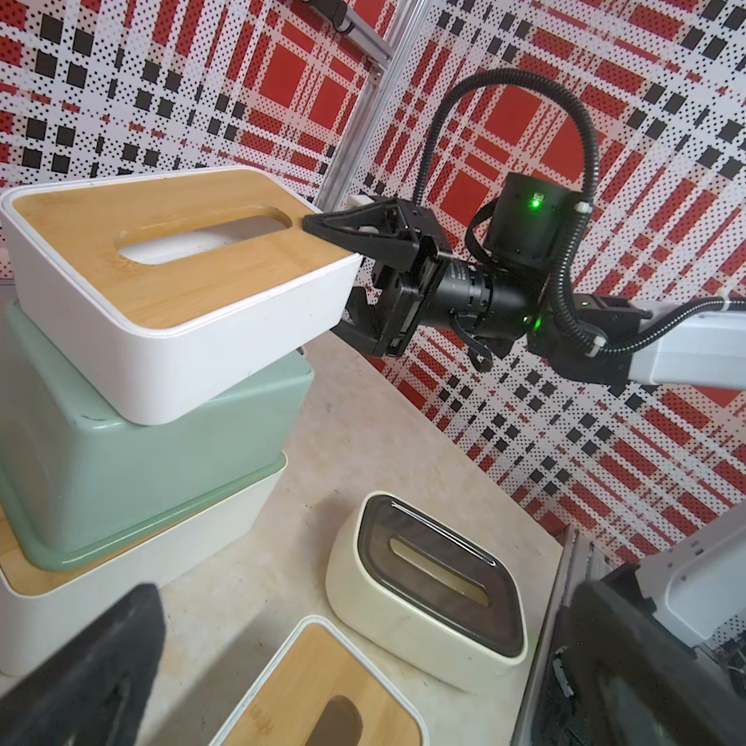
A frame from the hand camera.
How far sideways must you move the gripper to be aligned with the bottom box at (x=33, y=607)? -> Left 17.9 cm.
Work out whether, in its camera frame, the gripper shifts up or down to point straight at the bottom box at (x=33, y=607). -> Down.
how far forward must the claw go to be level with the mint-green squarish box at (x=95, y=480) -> 10.7 cm.
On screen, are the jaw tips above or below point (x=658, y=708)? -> Above.
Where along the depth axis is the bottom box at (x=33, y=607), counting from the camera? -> 22.6 cm.
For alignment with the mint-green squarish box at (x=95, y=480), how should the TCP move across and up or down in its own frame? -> Left 14.0 cm and down 5.8 cm.
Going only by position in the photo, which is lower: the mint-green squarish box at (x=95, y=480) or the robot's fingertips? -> The robot's fingertips.
